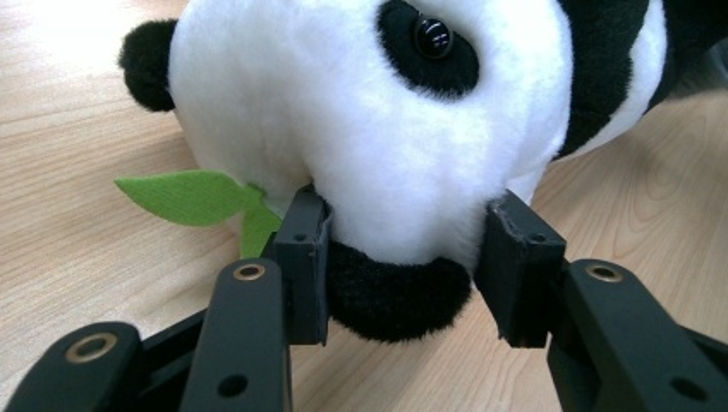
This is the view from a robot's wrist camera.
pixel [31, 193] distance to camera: 13.2 centimeters
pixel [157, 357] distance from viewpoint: 6.6 centimeters
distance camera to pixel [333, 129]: 8.5 centimeters
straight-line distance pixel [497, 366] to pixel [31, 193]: 18.9 centimeters
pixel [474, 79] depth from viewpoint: 9.0 centimeters
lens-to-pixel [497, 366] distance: 15.4 centimeters
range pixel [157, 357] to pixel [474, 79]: 8.9 centimeters
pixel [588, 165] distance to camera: 25.0 centimeters
